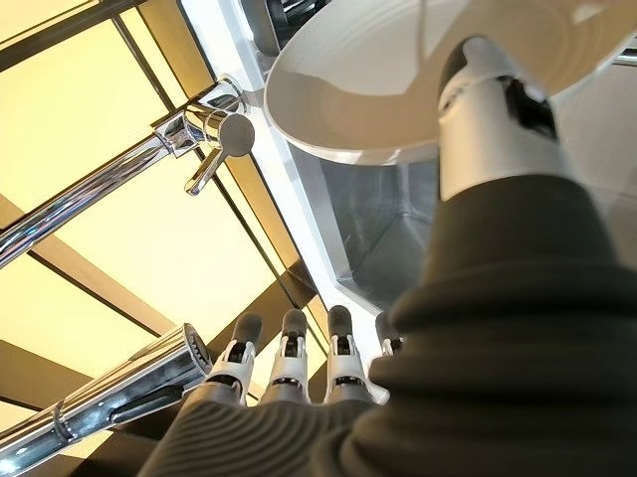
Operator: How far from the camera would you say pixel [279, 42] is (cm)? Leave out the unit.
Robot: 28.8
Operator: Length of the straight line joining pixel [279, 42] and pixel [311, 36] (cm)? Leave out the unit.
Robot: 8.6
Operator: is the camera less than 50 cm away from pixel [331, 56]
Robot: Yes.
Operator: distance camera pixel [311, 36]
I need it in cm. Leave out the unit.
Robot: 21.8
